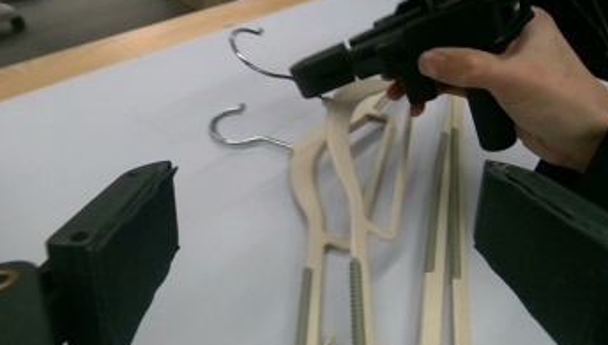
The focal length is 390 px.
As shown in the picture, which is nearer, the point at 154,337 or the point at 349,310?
the point at 154,337

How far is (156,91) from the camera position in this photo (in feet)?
1.193

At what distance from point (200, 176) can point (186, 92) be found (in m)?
0.112

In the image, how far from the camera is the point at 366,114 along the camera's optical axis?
1.176 ft

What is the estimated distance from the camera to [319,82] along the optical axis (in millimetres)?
257

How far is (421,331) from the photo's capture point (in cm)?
22.8

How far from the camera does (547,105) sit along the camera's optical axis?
0.225 m

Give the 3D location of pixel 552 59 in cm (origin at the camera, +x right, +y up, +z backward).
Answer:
(14.2, 6.5, -22.2)

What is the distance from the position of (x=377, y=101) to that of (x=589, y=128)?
177mm

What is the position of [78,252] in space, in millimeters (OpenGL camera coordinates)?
(-36, -13, -61)

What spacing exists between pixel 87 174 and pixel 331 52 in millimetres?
204

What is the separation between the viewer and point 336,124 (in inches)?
11.00

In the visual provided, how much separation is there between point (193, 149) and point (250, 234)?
0.317 feet

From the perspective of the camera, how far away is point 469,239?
0.912ft

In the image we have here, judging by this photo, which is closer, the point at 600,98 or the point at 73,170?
the point at 600,98

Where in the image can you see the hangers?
(354,213)

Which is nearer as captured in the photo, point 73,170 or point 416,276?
point 416,276

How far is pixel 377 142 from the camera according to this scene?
0.342 m
